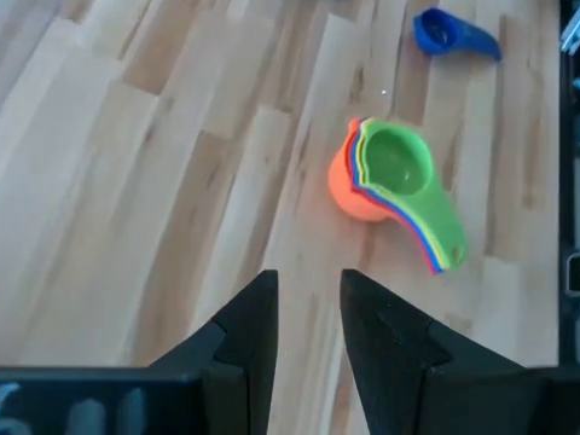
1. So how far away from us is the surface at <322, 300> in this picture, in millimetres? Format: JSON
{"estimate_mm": 347}
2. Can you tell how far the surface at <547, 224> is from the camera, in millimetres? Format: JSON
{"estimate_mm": 442}
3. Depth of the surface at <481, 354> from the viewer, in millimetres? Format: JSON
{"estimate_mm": 63}
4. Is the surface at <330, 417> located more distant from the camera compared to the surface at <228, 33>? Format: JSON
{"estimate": false}
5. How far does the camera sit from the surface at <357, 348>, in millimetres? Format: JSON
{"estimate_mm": 91}
